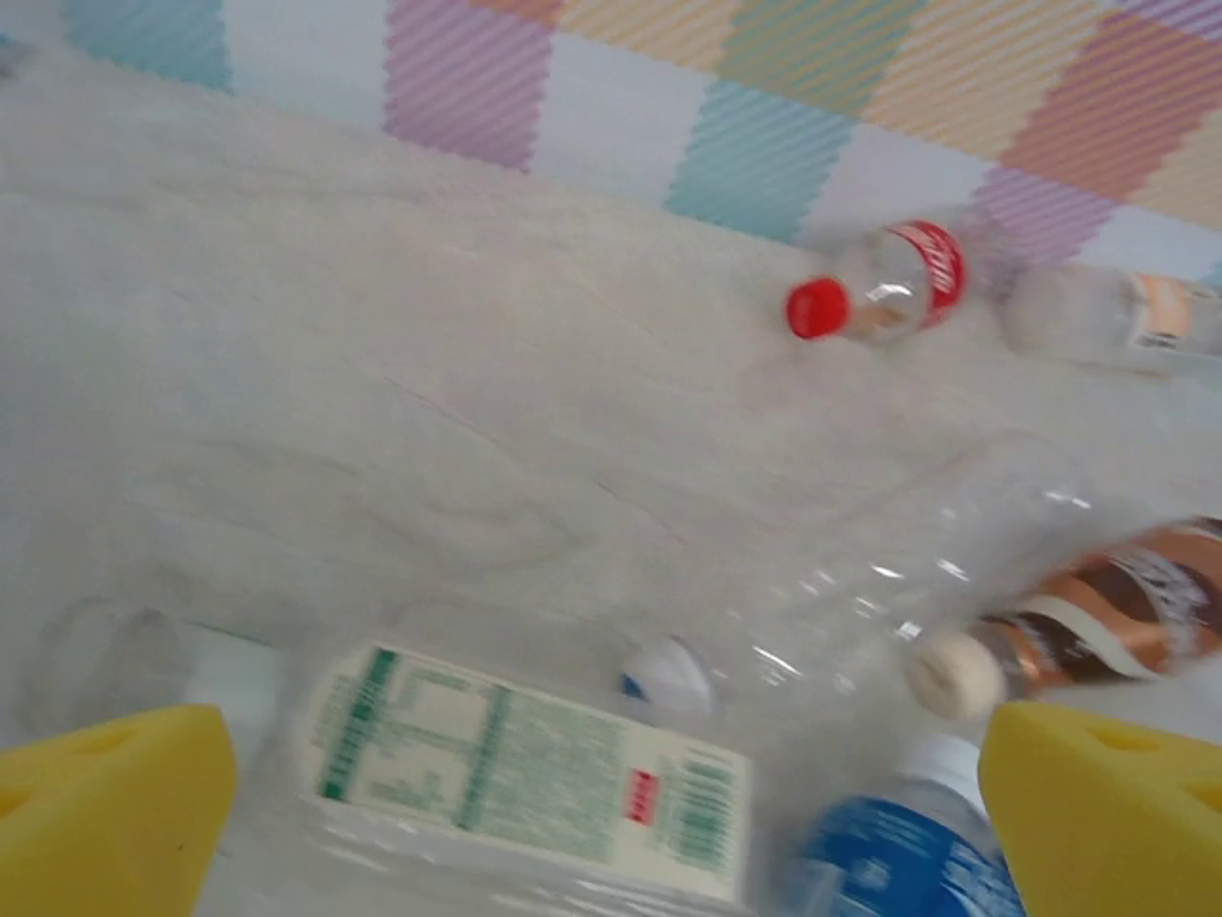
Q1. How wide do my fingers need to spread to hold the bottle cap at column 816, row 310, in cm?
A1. 3.2 cm.

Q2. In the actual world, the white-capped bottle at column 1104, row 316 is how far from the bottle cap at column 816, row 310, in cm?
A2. 19.0 cm.

